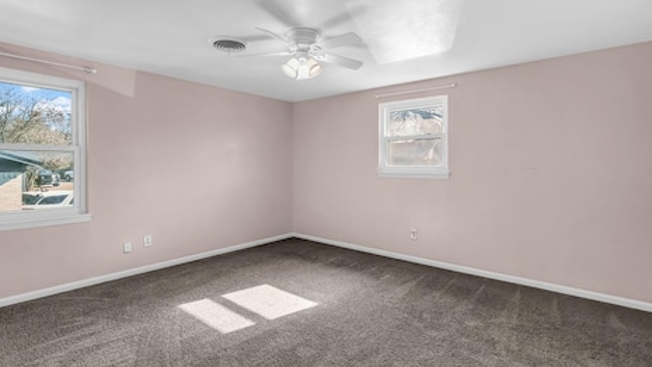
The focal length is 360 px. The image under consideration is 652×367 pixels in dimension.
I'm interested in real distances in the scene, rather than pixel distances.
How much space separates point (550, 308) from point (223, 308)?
111 inches

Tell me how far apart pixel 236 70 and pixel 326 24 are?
1.65 meters

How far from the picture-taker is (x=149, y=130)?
13.1 feet

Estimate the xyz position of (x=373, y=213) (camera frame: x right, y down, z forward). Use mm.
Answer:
(645, 408, 5024)

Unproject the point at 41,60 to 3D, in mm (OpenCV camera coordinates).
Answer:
(-2624, -1131, 3154)

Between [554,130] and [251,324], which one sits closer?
[251,324]

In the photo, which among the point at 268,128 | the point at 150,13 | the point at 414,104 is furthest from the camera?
the point at 268,128

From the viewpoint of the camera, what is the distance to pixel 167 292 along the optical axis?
11.4 feet

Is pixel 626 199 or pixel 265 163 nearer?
pixel 626 199

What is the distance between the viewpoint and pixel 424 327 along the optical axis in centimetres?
286

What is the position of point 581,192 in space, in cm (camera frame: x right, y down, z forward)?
(237, 8, 349)

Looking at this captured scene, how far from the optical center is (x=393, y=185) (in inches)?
189

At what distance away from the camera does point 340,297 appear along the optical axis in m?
3.45

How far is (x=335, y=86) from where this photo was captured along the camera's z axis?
15.5ft

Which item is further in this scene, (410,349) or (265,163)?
(265,163)

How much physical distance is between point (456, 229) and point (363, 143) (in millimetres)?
1667

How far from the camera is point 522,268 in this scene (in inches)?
152

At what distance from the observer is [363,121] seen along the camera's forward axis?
16.6 feet

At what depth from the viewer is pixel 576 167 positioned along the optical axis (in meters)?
3.50

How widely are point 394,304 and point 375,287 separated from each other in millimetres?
444

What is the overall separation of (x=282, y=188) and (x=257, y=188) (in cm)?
52

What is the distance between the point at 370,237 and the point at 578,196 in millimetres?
2430

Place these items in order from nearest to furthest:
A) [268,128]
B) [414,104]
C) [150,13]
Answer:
[150,13] → [414,104] → [268,128]
